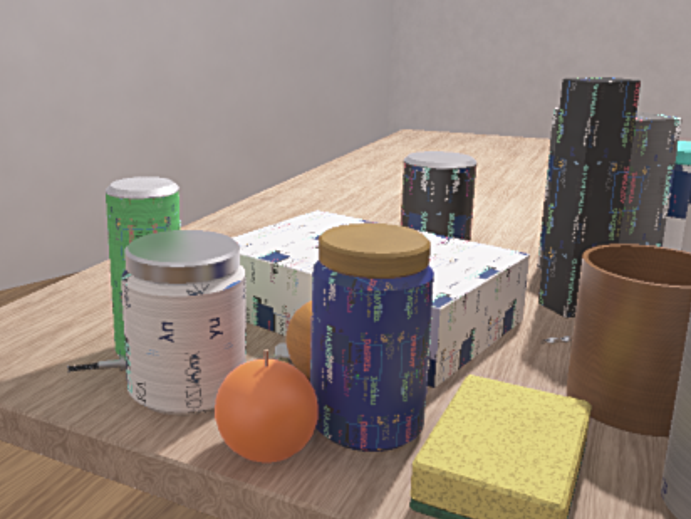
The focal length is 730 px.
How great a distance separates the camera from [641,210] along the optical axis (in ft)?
2.27

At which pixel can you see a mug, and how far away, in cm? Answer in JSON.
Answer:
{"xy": [633, 333], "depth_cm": 47.2}

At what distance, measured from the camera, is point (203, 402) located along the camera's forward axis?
470mm

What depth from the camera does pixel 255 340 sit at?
59.0 centimetres

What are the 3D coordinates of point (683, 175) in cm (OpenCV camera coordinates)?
(31.4, -8.0, 73.2)

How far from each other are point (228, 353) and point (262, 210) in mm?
520

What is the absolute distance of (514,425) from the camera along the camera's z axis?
43.2cm

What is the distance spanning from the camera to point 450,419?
0.43 m

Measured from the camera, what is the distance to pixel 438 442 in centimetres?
41.1

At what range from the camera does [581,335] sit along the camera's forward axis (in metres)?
0.50

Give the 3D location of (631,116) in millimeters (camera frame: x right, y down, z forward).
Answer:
(230, -116, 625)

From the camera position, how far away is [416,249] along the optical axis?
0.42m

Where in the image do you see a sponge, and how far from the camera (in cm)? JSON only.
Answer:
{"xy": [503, 462], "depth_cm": 39.7}

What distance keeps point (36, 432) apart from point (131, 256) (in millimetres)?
135
